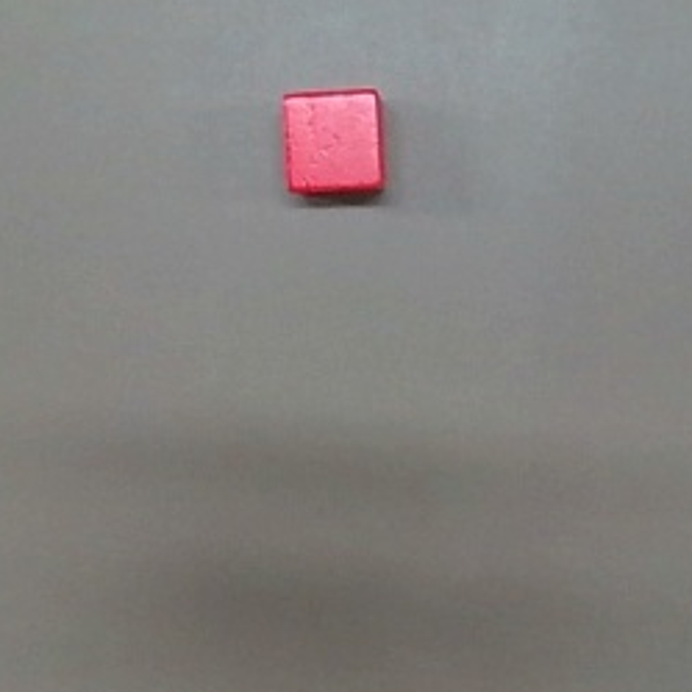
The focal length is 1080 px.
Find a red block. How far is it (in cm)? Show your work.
Pixel: (332, 126)
Edges: (330, 93), (336, 193)
Size in the image = sqrt((336 - 330)^2 + (193 - 93)^2) = 100 px
Real size ≈ 4.9 cm
Depth = focal length * real size / size in the image = 1080 * 4.9 / 100 = 52.9 cm
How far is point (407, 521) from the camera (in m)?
0.619
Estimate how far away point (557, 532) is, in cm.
61.4
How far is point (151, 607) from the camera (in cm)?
63.9
